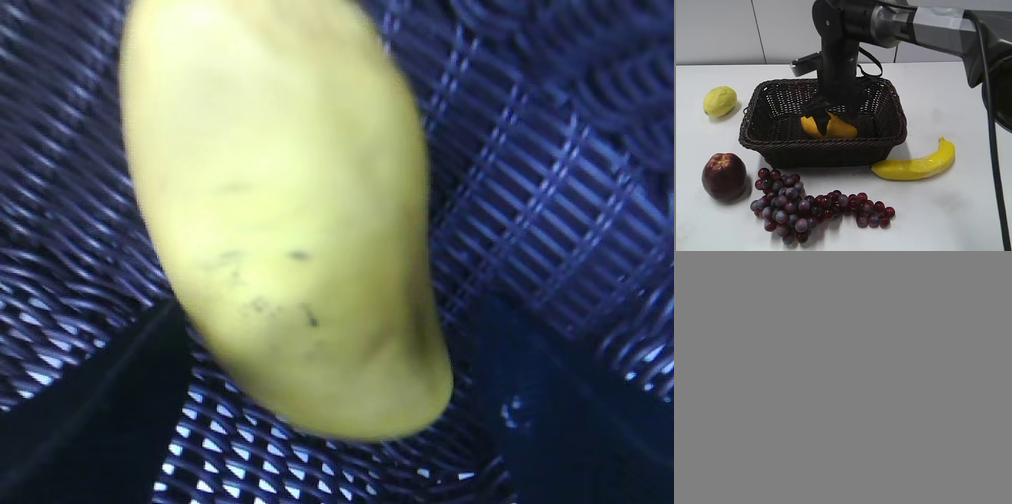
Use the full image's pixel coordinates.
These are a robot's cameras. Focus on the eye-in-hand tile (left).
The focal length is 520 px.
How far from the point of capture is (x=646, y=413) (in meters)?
0.07

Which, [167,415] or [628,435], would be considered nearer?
[628,435]

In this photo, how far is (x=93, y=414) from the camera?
79 millimetres

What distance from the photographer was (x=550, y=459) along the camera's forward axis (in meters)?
0.09

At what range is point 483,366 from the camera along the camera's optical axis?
0.12 meters

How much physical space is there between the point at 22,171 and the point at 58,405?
11.9 cm

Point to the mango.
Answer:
(279, 210)

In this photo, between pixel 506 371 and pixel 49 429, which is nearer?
pixel 49 429

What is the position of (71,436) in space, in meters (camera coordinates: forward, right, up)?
(0.072, -0.037, -0.028)

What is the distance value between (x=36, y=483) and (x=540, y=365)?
76mm

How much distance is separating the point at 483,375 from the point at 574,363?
0.106ft

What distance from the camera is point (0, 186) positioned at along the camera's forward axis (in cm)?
17.0

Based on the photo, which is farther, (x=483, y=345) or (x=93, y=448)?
(x=483, y=345)

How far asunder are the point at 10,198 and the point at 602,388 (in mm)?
179

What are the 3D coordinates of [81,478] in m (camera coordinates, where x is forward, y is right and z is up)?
(0.075, -0.037, -0.035)

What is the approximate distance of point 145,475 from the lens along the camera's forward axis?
99 millimetres

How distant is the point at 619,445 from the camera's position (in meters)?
0.07

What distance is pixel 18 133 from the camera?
0.543 feet
